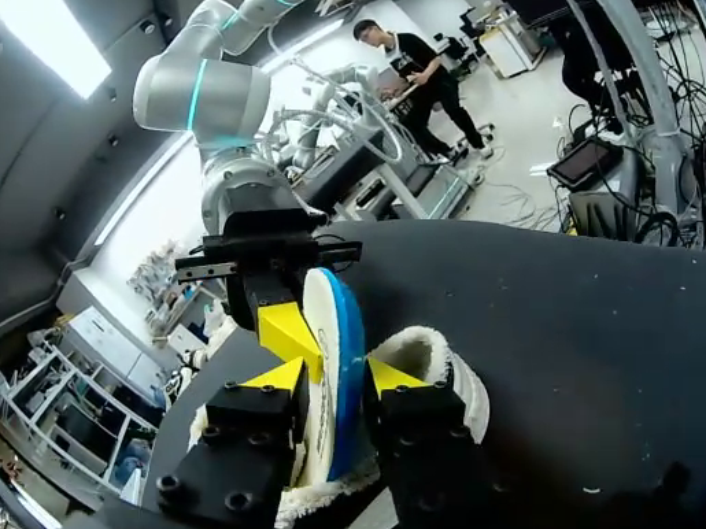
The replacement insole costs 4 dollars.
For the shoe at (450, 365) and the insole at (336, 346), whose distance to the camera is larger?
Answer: the shoe
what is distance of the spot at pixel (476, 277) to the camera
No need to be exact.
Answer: about 0.2 m
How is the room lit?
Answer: The room is lit by bright white ceiling lights, one of which looks washed out.
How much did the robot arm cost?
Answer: Can't tell from the photo.
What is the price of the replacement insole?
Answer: 4 dollars.
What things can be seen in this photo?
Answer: A white robot arm, black grippers with yellow tips, a blue and white insole, a fuzzy white shoe or slipper, a dark table, a person, and lab equipment with cables.
